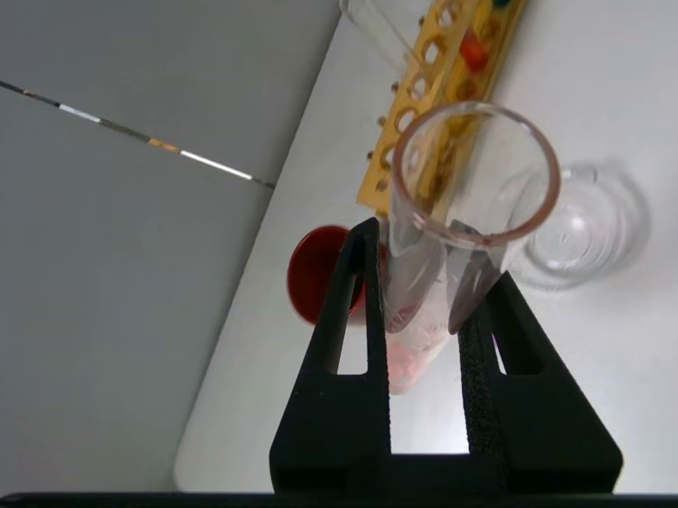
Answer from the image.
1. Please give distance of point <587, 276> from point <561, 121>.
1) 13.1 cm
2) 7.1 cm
1
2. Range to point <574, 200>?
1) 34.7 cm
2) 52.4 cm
1
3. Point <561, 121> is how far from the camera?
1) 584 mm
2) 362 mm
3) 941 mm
2
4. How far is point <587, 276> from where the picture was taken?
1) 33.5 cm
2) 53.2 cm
1
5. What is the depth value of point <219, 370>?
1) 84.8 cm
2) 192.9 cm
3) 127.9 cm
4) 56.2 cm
4
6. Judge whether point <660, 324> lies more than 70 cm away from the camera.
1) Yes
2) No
2
